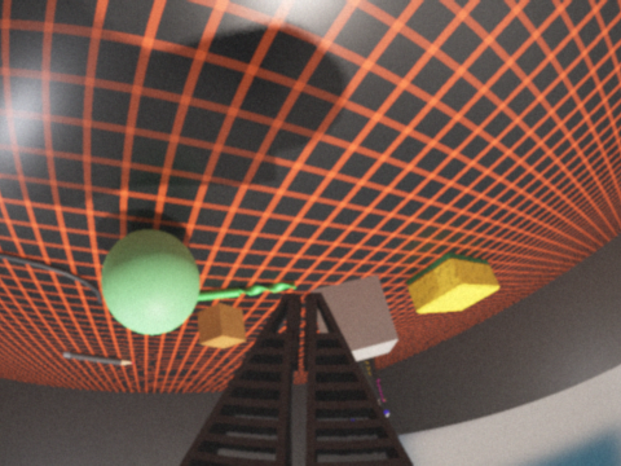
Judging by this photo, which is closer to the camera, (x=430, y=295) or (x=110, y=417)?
(x=430, y=295)

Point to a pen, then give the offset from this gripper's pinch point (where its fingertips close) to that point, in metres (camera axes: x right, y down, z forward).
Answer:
(95,357), offset (-0.298, 0.144, 0.223)

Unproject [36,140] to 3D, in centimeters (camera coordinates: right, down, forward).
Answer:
(-12.1, -4.0, 9.8)

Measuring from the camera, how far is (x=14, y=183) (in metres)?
0.110

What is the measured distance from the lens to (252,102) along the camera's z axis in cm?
11.6

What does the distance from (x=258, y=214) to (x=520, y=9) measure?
0.549ft

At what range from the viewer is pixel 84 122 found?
10.1cm

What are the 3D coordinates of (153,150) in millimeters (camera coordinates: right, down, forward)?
(-69, -35, 123)

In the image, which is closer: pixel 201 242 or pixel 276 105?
pixel 276 105

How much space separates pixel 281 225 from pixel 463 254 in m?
0.199

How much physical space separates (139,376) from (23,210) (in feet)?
1.584

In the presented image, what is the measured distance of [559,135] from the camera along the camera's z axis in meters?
0.159

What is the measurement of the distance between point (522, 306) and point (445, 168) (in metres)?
0.655

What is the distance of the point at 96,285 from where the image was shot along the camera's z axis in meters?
0.204

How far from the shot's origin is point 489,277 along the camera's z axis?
0.298 metres

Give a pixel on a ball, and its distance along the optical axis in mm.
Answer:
[150,281], 134 mm

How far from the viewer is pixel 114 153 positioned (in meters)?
0.118

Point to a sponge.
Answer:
[450,284]

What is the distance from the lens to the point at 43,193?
122mm

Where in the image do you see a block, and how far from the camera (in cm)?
(221, 326), 25.5 cm

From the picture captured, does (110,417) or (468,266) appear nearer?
(468,266)
